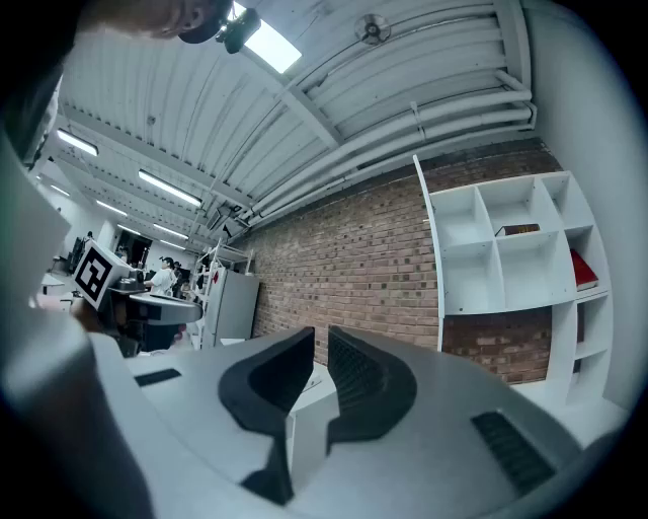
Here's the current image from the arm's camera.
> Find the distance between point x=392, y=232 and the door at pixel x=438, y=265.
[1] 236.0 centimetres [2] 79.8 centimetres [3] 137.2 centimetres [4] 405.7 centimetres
2
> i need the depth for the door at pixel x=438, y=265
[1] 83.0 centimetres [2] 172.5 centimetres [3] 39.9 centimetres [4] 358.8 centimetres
3
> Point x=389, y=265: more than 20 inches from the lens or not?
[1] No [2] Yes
2
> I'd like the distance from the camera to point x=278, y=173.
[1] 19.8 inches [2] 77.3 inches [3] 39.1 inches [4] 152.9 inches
2
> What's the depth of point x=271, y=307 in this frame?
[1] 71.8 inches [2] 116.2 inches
1
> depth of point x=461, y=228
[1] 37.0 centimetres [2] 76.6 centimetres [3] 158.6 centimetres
2
